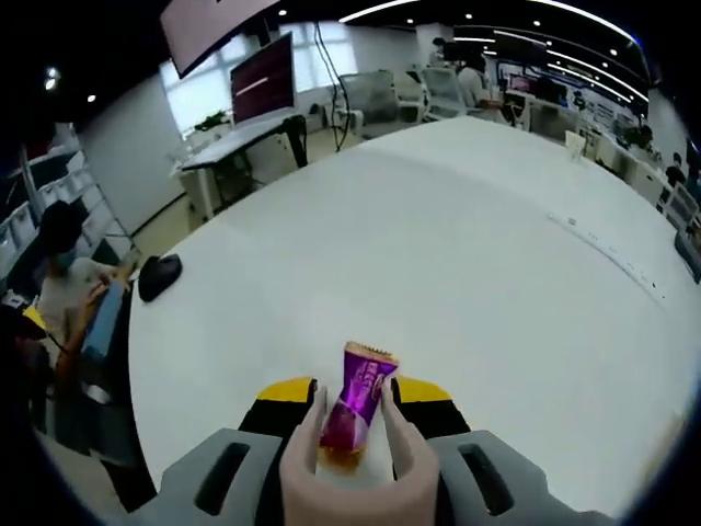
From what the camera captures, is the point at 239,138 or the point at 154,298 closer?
the point at 154,298

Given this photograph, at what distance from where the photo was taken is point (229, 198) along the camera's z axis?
1958 millimetres

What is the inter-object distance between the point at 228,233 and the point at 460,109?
1.914 meters

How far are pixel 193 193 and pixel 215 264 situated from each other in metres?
2.315

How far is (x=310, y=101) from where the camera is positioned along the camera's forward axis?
368.2cm

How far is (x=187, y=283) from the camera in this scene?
266 millimetres

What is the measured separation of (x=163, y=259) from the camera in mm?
282

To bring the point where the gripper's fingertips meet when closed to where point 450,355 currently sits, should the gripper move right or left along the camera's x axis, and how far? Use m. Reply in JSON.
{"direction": "right", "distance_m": 0.060}

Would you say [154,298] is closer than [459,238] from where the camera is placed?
No

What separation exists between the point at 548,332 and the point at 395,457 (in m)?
0.168

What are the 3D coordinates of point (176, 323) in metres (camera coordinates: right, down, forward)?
(-0.215, 0.064, 0.218)

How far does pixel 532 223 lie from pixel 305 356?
0.307 meters

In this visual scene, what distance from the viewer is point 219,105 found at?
8.841 ft

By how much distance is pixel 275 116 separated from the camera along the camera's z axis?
491mm

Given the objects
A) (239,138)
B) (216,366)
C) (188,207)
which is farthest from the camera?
(188,207)

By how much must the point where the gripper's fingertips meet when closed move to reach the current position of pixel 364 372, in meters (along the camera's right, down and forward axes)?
(-0.005, 0.010, 0.014)

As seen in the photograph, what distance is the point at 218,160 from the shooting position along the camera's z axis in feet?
1.186

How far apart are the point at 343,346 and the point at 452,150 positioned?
0.458 m

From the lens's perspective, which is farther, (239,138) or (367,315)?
(239,138)

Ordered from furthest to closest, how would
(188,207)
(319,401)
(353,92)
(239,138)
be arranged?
1. (188,207)
2. (353,92)
3. (239,138)
4. (319,401)

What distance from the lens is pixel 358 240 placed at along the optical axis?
0.848 feet

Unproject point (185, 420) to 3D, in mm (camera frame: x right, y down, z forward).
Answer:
(-153, 135, 137)

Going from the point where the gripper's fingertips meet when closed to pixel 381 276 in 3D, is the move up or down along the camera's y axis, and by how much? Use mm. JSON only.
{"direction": "up", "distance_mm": 51}

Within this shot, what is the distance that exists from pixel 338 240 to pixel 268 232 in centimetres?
11.0

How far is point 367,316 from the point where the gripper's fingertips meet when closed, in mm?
66

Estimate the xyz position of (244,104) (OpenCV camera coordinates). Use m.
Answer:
(-0.343, -0.525, 0.532)

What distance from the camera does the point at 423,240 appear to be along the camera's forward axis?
9.50 inches
